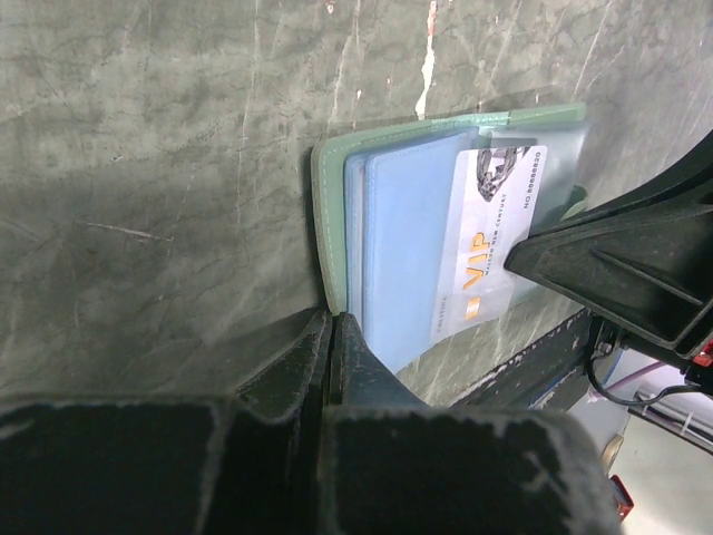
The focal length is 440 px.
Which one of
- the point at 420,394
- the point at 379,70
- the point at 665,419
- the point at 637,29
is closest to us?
the point at 379,70

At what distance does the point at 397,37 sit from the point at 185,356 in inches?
4.64

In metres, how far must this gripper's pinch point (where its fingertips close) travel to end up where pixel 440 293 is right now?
0.048

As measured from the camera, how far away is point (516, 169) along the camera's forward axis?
0.182 m

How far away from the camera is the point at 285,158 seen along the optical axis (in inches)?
4.97

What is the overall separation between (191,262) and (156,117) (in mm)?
37

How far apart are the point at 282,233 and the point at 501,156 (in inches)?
3.79

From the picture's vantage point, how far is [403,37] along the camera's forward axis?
0.140 meters

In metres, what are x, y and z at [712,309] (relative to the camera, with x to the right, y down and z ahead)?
(0.149, 0.016, 0.181)

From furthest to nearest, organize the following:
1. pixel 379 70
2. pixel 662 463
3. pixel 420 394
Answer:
pixel 662 463, pixel 420 394, pixel 379 70

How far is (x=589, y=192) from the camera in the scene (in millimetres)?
293

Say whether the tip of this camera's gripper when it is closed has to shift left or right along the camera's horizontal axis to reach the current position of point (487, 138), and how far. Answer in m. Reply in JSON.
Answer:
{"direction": "right", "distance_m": 0.050}

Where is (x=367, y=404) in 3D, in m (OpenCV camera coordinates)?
(0.002, 0.024, 0.079)

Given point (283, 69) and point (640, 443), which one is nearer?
point (283, 69)

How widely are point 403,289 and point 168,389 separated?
86 mm

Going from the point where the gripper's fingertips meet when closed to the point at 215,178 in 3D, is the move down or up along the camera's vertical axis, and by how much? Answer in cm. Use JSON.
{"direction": "up", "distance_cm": 4.3}

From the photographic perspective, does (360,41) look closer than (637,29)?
Yes

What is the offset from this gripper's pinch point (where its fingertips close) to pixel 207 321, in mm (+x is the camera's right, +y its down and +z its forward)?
(-44, -4, -23)

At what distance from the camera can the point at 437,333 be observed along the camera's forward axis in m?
0.193

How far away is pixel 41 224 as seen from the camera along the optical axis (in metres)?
0.091

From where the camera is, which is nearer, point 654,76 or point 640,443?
point 654,76

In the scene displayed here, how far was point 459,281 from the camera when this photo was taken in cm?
19.0

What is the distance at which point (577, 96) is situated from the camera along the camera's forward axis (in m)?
0.235

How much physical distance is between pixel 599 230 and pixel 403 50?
0.376 ft

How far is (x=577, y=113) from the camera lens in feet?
0.765

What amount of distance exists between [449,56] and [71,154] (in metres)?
0.127

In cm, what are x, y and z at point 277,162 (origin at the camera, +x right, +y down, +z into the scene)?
(-2.2, -3.1, 12.5)
